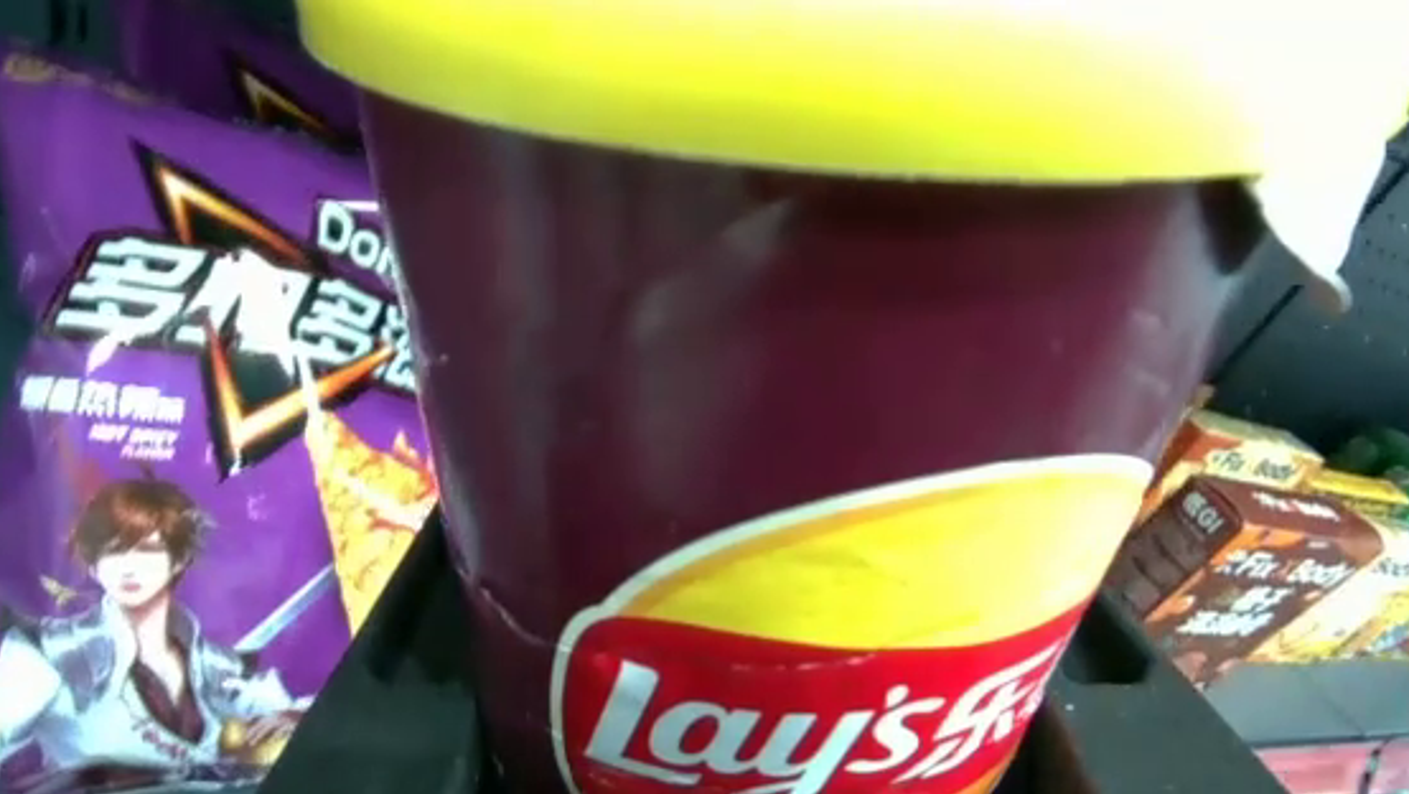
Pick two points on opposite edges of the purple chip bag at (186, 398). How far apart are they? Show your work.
True size: about 20.7 cm
Edges: (123, 791), (231, 125)
Size in pixels = sqrt((231 - 123)^2 + (791 - 125)^2) = 675 px
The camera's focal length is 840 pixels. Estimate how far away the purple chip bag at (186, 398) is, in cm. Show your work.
Depth = focal length * true size / size in pixels = 840 * 20.7 / 675 = 25.8 cm
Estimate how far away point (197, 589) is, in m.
0.242
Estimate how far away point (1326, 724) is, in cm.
57.4
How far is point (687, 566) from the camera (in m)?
0.057
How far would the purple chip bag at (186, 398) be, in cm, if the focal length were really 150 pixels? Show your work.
Depth = focal length * true size / size in pixels = 150 * 20.7 / 675 = 4.6 cm
